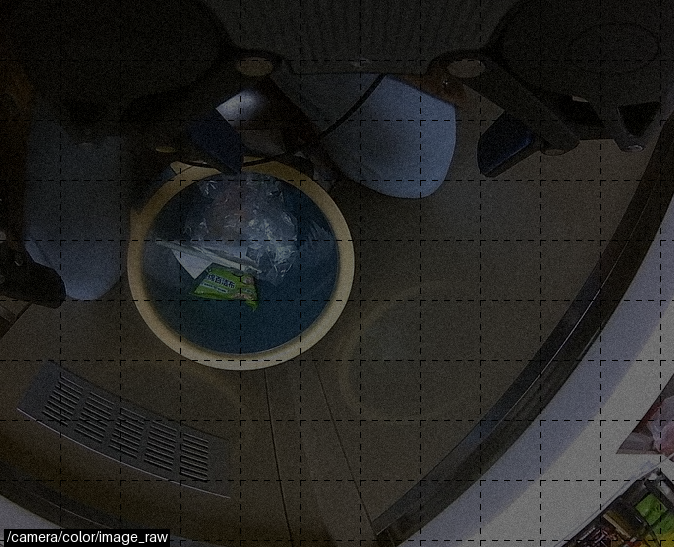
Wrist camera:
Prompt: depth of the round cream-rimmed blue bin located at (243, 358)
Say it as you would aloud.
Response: Forty-seven centimetres.

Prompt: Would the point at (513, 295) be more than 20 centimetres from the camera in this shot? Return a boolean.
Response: True

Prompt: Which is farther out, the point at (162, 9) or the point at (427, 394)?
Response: The point at (427, 394).

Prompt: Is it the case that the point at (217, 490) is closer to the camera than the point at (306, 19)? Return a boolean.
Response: False

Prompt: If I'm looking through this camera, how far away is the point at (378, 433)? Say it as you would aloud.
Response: Thirty-five centimetres.

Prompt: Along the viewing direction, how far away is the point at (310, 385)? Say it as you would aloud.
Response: Fifty centimetres.

